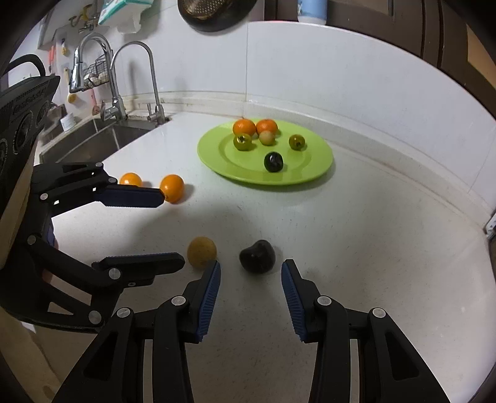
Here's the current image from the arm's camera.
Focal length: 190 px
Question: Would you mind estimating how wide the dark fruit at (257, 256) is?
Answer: 0.030 m

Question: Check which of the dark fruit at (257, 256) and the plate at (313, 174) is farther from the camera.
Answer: the plate

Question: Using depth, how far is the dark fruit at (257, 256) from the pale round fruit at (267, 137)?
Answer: 0.221 m

